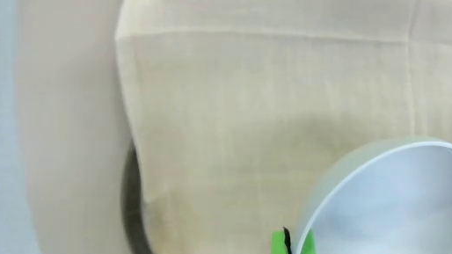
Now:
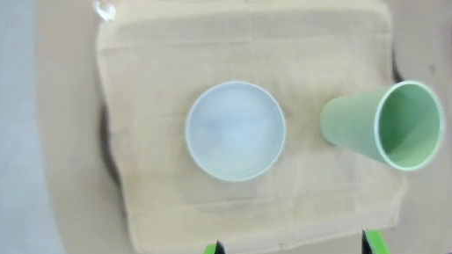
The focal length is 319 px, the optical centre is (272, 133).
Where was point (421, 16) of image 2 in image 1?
out of view
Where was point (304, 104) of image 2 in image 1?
out of view
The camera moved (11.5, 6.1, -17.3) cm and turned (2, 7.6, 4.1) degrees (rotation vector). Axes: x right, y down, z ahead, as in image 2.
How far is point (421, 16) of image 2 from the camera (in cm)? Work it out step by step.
Match in image 1: out of view, so can't triangulate
Estimated depth ≈ 53.6 cm
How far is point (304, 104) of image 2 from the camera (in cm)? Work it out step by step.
Match in image 1: out of view, so can't triangulate
Estimated depth ≈ 44.5 cm
